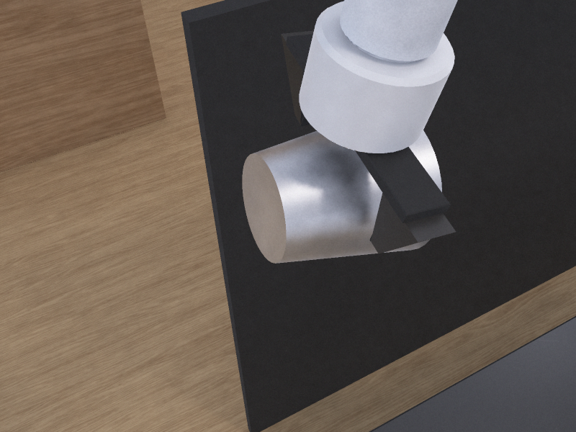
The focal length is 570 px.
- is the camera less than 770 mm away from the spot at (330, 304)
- No.
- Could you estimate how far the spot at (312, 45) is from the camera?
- 246 mm.
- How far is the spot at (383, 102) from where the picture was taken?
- 233 mm.
